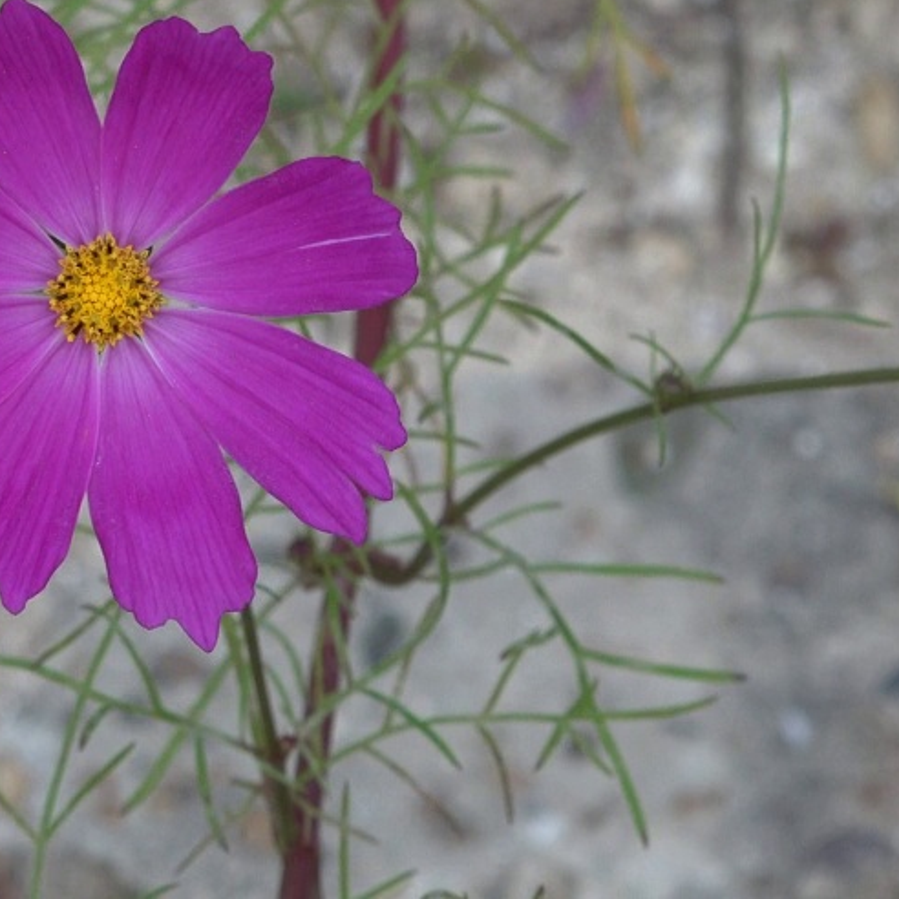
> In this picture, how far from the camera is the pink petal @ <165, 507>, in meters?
approximately 0.338m
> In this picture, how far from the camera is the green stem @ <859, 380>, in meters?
approximately 0.342m
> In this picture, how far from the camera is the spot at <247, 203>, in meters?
approximately 0.342m
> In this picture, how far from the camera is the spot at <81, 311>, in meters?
approximately 0.355m
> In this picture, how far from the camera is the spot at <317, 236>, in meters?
approximately 0.336m
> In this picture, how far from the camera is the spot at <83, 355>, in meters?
approximately 0.354m
